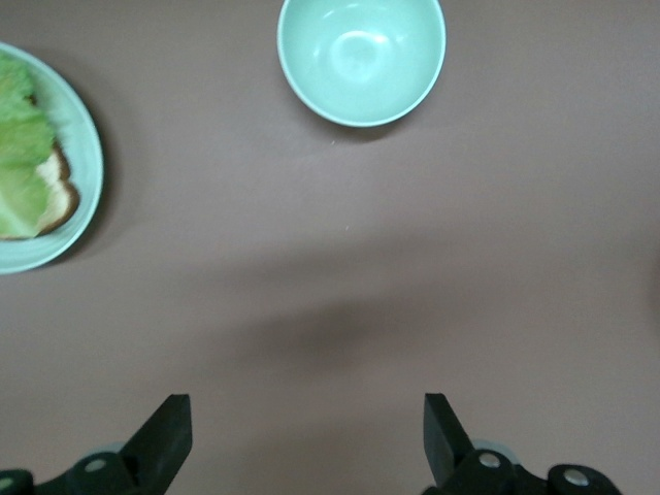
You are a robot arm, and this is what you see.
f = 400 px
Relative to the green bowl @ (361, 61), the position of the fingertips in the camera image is lower.
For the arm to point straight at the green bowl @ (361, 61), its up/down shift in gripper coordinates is 217 millimetres up.
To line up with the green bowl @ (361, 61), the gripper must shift right.
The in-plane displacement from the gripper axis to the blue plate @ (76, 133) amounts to 224 millimetres left and 152 millimetres up.
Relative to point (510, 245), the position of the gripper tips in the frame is lower.
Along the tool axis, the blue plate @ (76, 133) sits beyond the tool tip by 210 millimetres.
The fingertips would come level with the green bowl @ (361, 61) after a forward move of 217 millimetres.
